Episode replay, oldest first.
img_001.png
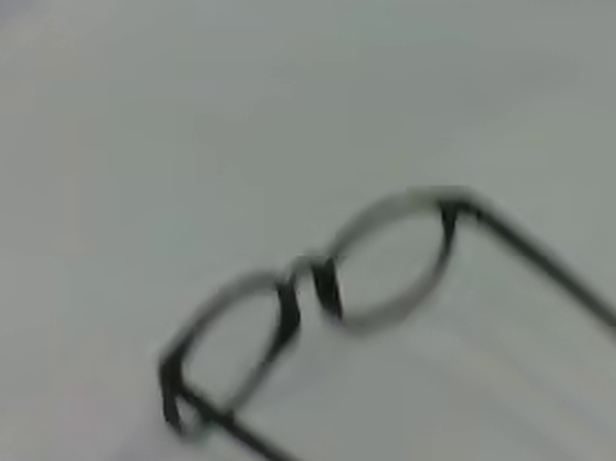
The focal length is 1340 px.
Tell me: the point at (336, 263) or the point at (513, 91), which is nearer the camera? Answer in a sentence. The point at (336, 263) is nearer.
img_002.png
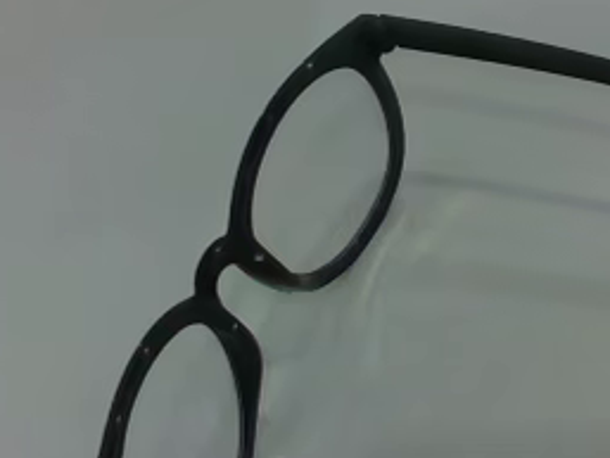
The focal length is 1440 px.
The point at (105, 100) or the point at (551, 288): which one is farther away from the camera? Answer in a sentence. It's the point at (105, 100).
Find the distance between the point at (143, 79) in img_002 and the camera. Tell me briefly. 457 millimetres, roughly.
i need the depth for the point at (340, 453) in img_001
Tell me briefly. 456 millimetres.
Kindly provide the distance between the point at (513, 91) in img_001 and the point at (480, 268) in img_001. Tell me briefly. roughly 148 millimetres
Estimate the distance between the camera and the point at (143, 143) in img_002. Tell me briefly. Estimated at 438 millimetres.
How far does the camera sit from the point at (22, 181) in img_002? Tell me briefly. Close to 451 millimetres.
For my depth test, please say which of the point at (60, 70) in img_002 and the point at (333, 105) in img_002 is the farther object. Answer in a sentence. That would be the point at (60, 70) in img_002.
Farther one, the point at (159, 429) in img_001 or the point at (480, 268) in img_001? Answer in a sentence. That's the point at (480, 268) in img_001.
